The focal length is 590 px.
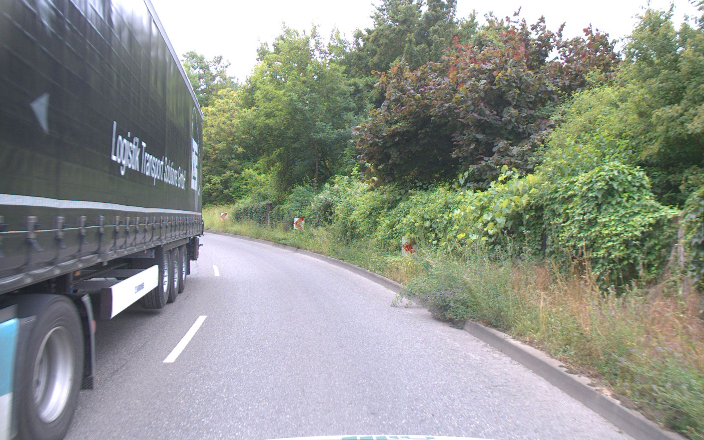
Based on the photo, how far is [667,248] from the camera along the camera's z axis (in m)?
6.69

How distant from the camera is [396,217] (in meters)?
15.9

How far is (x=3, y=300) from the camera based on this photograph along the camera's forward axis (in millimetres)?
2657

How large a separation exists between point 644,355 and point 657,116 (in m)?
4.73

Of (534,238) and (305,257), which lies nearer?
(534,238)

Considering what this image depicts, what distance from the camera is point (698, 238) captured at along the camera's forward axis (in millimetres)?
5562

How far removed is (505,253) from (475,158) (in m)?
4.54

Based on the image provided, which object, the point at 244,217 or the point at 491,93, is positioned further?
the point at 244,217

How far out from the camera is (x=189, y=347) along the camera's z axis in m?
7.17

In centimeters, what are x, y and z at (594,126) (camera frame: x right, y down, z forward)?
(397, -143, 992)

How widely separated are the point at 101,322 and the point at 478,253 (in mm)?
5801

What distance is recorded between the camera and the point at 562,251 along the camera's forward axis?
8006 mm

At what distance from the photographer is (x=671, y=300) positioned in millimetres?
5629

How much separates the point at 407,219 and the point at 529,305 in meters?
6.72

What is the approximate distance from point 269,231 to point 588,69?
19423 mm

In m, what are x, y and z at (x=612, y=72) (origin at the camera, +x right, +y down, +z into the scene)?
(5.31, -2.85, 12.32)

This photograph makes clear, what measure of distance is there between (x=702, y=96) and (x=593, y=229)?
6.67ft

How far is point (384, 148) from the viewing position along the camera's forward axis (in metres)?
15.9

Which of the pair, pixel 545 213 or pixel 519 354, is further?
pixel 545 213

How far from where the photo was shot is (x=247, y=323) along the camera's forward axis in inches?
343

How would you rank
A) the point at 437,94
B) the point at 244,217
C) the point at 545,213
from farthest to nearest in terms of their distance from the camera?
the point at 244,217 → the point at 437,94 → the point at 545,213

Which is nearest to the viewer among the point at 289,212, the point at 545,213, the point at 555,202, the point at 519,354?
the point at 519,354

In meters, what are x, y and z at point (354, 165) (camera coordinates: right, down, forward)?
(-0.14, -2.26, 27.64)
